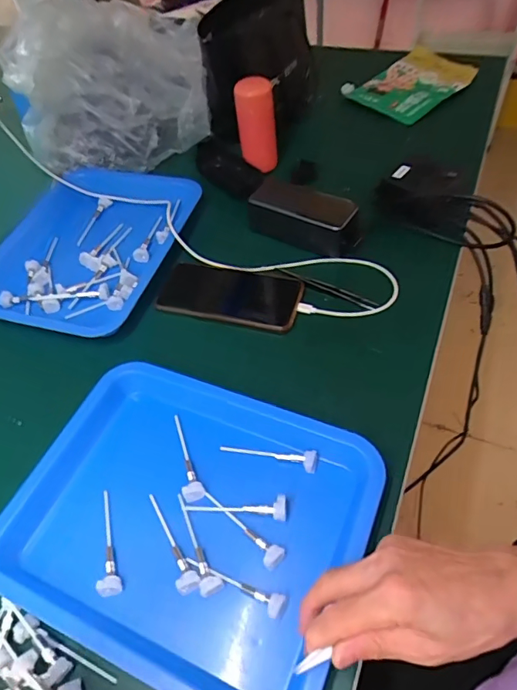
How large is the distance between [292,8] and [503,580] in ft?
2.457

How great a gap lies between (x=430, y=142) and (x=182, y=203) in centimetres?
43.5

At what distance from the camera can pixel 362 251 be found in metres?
0.578

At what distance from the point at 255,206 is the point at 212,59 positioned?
0.231 meters

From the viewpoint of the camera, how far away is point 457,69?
0.877 m

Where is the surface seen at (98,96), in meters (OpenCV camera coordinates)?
(-0.224, -0.347, 0.673)

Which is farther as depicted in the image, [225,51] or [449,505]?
[449,505]

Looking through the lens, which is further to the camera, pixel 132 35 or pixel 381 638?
pixel 132 35

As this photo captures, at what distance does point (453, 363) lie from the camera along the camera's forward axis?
139.4 cm

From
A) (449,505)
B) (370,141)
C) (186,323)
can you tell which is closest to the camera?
(186,323)

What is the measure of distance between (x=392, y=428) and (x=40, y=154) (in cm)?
68.6

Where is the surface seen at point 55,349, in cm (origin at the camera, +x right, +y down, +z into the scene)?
(-23.5, 0.5, 55.5)

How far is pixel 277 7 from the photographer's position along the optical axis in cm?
71.9

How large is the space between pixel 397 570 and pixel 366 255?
377mm

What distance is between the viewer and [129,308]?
0.551m

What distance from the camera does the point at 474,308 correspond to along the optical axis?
153.7cm

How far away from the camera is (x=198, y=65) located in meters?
0.683

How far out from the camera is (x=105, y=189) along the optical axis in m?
0.702

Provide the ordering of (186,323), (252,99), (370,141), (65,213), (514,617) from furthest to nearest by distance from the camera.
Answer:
(370,141) > (65,213) > (252,99) > (186,323) > (514,617)

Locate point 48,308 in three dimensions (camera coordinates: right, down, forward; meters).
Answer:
(-0.254, -0.044, 0.581)

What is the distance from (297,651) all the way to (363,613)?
0.091 meters

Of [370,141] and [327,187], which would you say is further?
[370,141]

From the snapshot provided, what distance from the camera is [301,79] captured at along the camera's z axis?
0.798 metres
